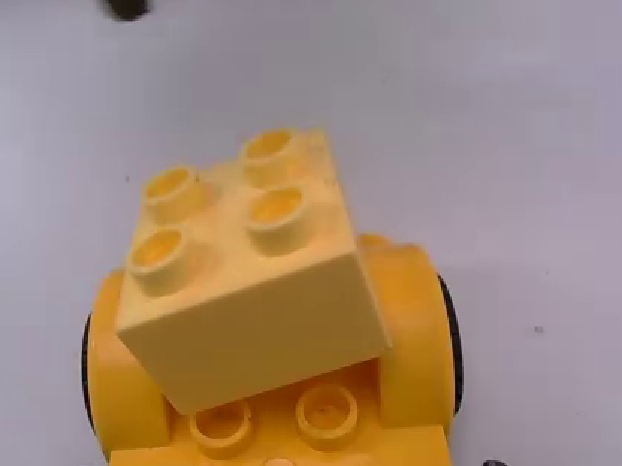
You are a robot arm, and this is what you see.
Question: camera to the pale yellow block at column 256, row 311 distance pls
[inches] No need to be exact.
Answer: 3 in

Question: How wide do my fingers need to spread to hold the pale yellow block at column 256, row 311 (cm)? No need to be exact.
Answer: 3 cm

